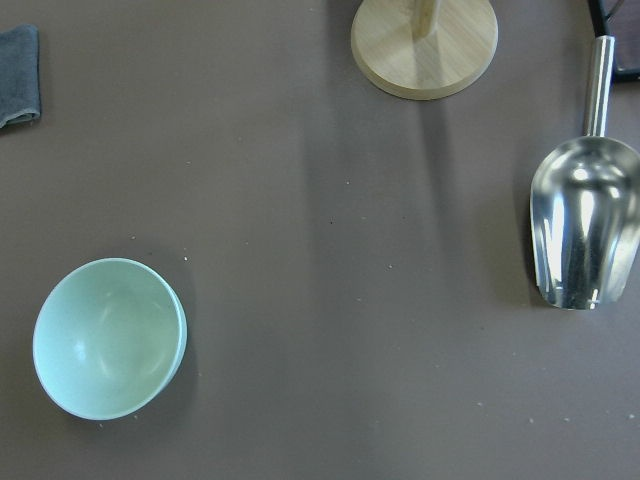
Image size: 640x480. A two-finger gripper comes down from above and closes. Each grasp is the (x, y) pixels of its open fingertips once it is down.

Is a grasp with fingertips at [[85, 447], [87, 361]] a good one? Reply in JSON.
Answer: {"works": false, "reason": "slips"}

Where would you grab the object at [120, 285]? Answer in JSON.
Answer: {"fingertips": [[126, 307], [134, 253]]}

